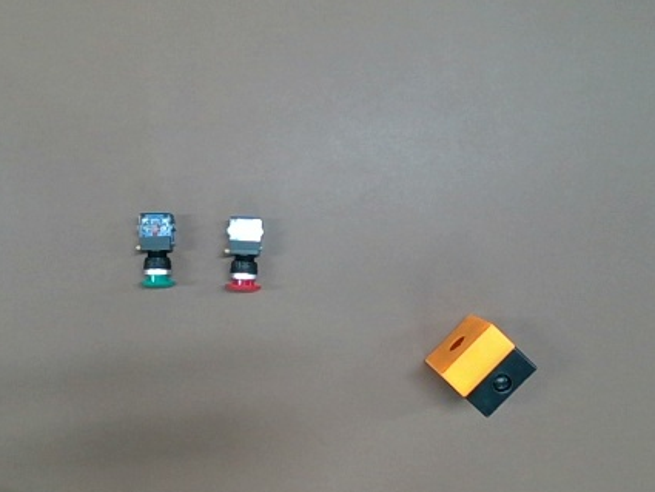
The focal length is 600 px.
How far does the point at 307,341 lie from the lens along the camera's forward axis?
0.663m

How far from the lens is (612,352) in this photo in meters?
0.687

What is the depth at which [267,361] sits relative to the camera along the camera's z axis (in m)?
0.660

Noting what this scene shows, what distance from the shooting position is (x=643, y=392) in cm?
69.1

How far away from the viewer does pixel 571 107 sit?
67.7 cm

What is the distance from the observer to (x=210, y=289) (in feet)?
2.145

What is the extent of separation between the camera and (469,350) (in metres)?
0.600

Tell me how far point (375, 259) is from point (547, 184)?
0.665 feet

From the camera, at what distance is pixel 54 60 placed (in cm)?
63.6

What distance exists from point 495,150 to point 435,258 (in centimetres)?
13.2

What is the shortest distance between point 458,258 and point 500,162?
4.39 inches

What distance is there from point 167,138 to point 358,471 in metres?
0.431

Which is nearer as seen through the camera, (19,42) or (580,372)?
(19,42)

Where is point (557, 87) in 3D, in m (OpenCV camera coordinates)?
(0.242, -0.167, 0.675)

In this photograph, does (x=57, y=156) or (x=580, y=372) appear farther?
(x=580, y=372)

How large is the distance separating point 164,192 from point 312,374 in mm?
260

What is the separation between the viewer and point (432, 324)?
2.206ft

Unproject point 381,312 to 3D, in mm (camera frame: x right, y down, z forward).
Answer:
(59, 74, 668)

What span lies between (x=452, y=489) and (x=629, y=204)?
371mm

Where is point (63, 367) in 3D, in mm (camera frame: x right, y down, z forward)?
(-299, 138, 643)
